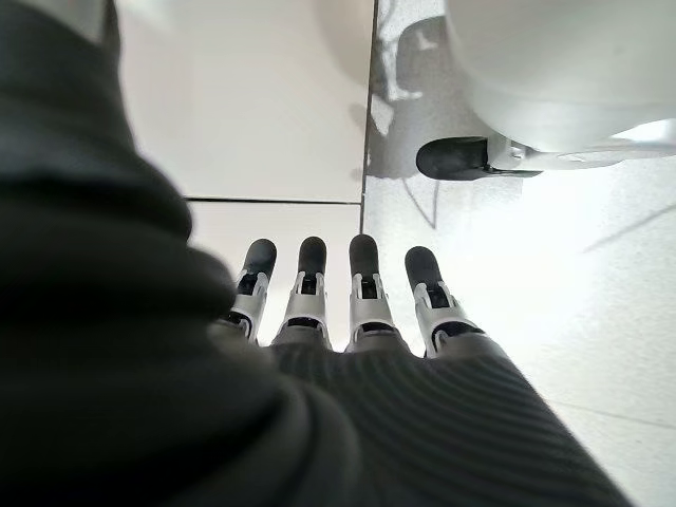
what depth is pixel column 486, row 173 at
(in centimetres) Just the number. 46.1
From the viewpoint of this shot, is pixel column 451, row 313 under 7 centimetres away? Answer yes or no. no
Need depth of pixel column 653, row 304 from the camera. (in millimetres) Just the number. 422
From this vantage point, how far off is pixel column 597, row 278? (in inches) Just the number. 17.5
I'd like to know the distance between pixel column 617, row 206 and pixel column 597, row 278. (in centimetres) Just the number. 10.3
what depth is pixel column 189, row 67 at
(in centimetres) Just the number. 18.5
